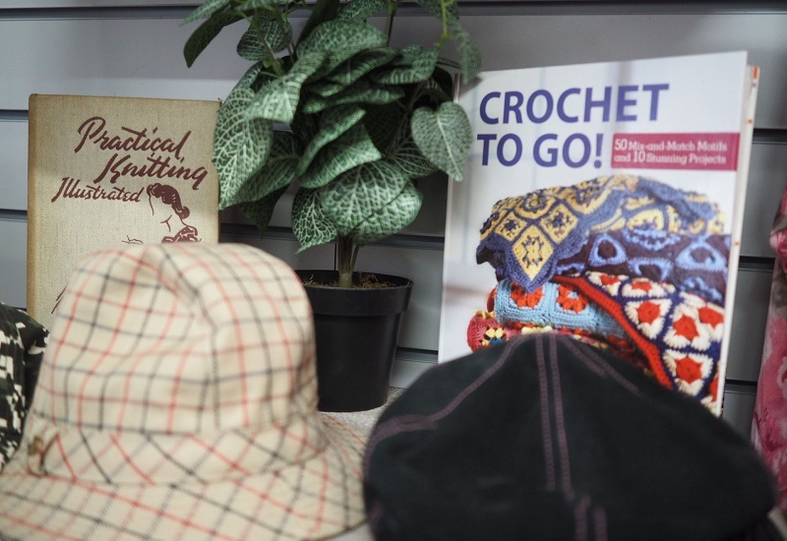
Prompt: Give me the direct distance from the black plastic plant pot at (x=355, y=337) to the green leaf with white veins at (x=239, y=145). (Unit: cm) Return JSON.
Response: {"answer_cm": 16.7}

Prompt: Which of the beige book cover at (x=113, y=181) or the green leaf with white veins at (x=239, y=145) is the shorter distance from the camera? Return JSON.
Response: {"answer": "green leaf with white veins"}

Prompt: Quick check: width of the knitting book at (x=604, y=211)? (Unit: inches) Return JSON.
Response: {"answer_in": 8.8}

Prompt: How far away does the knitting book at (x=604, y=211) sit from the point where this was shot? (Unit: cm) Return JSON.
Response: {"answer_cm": 66.8}

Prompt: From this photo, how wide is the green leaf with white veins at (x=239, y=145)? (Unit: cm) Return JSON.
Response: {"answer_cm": 4.1}

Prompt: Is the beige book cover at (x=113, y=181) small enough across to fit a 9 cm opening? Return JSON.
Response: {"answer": false}

